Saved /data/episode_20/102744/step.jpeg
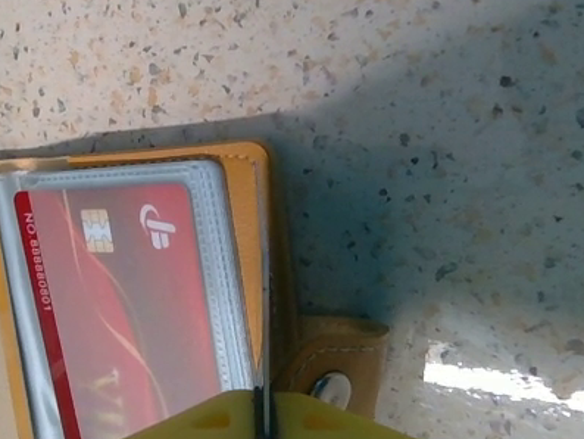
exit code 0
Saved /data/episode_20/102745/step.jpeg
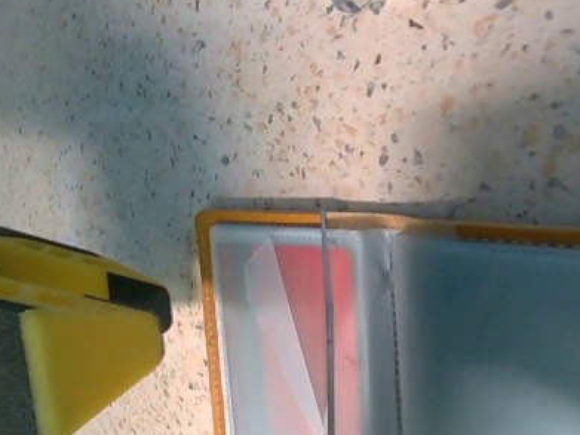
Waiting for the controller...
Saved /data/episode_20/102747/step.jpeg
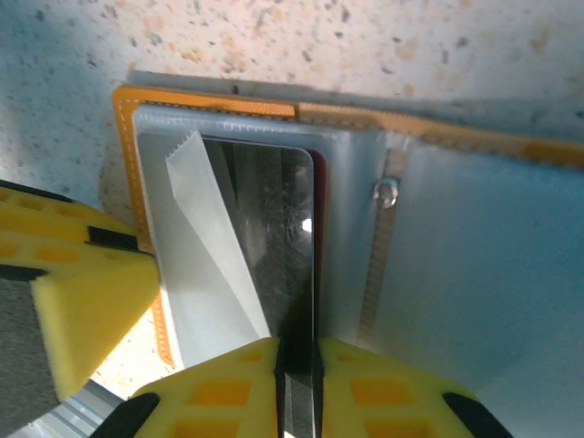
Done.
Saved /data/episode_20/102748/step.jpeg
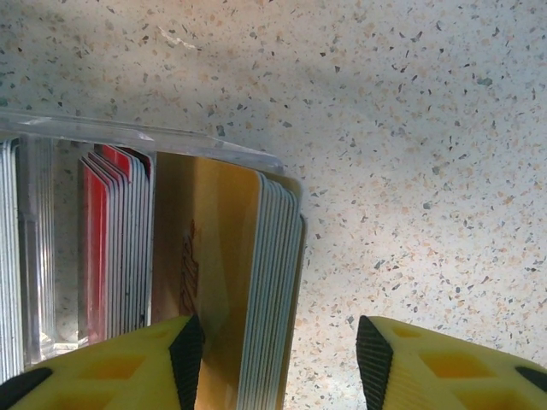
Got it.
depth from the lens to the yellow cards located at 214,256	3.5 inches.
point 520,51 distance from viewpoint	5.9 inches.
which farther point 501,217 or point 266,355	Point 501,217.
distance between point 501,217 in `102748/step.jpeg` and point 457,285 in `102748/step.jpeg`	1.6 inches.
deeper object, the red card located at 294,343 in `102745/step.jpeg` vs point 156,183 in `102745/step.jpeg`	Point 156,183 in `102745/step.jpeg`.
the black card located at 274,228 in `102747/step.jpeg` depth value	3.2 inches.
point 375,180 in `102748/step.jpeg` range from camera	6.1 inches.
